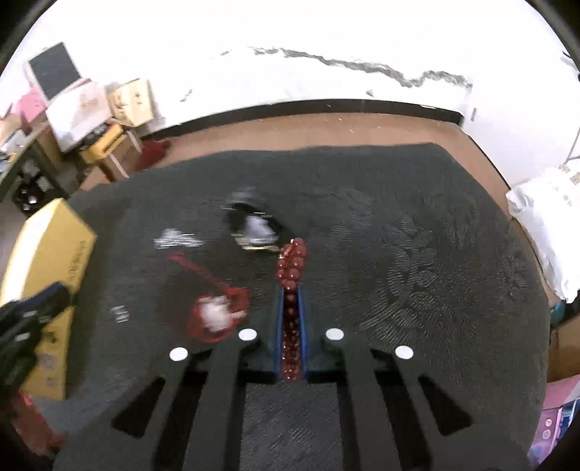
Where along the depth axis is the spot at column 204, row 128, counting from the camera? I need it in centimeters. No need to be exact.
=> 139 cm
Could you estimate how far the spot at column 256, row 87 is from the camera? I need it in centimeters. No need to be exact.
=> 116 cm
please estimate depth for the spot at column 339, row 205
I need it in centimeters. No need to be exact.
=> 25 cm
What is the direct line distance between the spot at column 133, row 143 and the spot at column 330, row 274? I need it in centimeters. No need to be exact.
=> 162 cm
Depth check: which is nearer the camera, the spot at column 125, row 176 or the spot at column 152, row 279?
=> the spot at column 152, row 279
